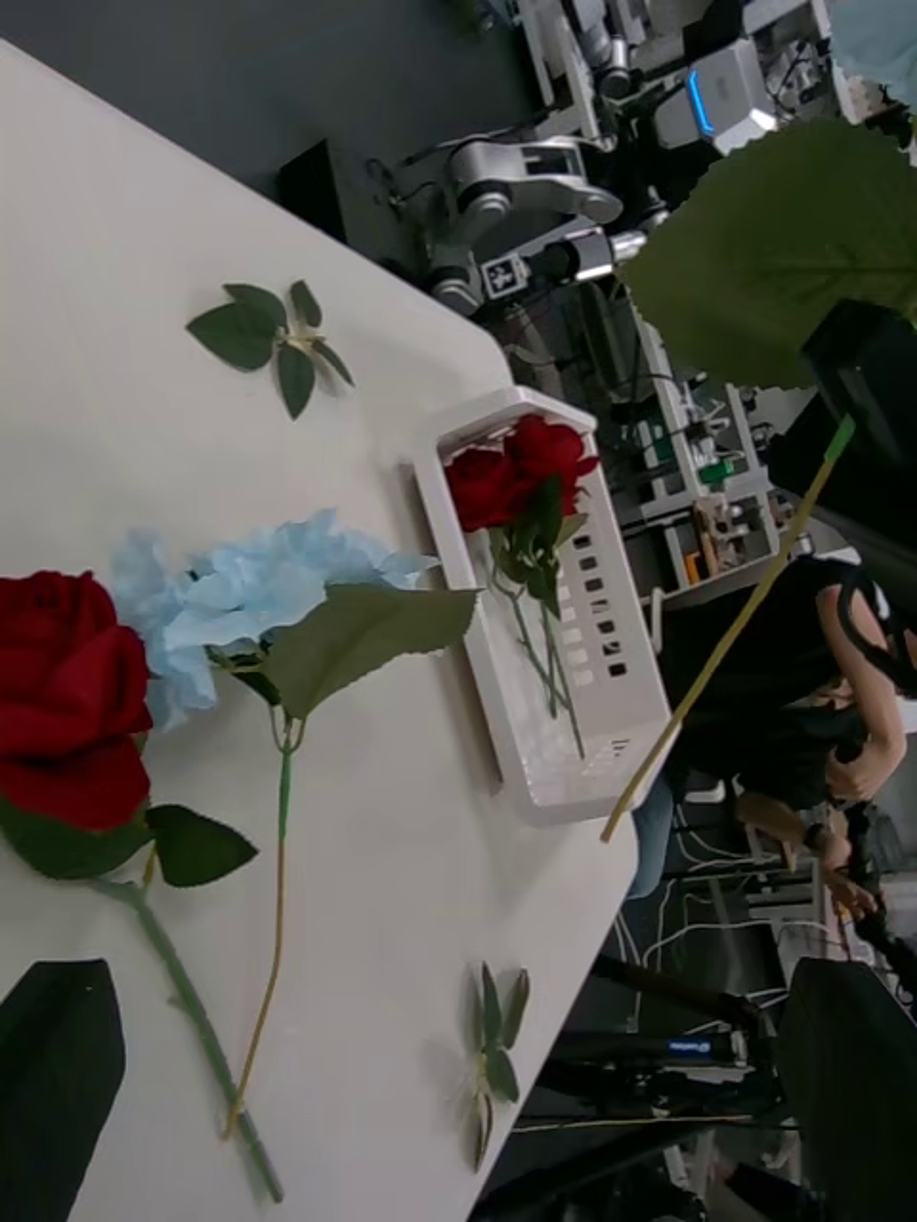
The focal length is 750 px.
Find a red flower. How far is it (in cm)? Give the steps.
Location: (71, 694)
Endpoints: (75, 577), (75, 825)
Size in the image = 825 - 577 = 248 px
True size ~ 8.9 cm
Distance = focal length * true size / size in the image = 750 * 8.9 / 248 = 26.9 cm
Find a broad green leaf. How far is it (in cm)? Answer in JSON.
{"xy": [352, 634], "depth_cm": 29.9}
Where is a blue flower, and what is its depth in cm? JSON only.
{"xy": [142, 592], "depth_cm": 31.0}
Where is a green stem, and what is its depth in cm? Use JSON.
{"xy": [190, 999], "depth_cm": 33.9}
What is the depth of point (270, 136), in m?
2.08
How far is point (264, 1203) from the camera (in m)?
0.35
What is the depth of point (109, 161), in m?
0.43
